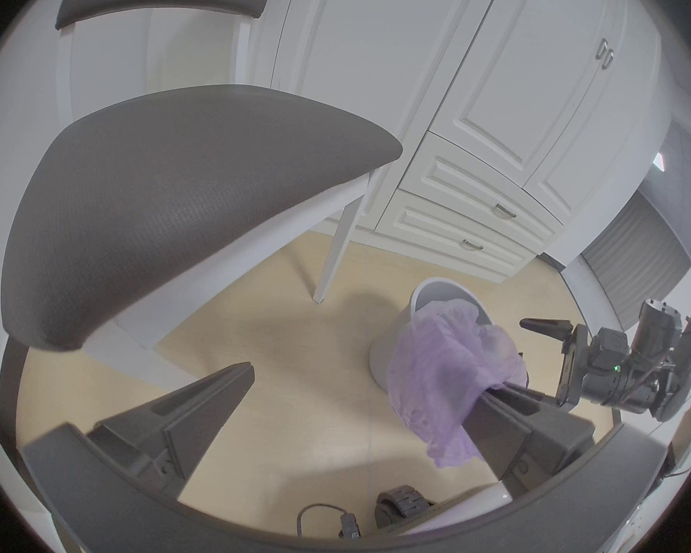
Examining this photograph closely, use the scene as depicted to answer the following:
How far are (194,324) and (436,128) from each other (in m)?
0.773

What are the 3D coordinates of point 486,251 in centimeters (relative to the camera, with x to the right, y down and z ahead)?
(59.3, -10.0, 74.1)

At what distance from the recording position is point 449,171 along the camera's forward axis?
498 mm

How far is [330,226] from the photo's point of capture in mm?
698

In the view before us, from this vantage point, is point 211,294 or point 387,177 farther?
point 387,177

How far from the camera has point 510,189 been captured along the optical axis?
508 millimetres

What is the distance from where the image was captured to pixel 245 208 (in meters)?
0.082

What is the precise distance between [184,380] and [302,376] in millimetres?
266

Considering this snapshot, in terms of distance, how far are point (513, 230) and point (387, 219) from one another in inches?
20.32

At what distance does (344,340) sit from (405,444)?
0.307 metres

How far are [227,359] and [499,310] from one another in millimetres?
1068

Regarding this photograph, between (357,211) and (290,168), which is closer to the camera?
(290,168)

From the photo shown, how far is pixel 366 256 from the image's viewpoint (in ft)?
2.400

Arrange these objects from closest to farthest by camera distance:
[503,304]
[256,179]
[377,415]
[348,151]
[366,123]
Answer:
[256,179]
[348,151]
[366,123]
[377,415]
[503,304]

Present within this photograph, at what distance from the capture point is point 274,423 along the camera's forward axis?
353 mm

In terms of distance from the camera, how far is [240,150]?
0.089 m

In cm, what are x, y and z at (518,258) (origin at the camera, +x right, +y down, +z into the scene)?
(80.3, -7.6, 76.0)

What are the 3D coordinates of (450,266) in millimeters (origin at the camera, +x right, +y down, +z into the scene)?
(466, -42, 835)

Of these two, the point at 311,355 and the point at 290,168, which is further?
the point at 311,355

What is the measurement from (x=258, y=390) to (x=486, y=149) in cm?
83.9

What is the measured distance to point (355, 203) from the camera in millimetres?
314

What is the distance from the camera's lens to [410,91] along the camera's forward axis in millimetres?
348

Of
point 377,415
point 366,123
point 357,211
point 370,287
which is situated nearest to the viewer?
point 366,123
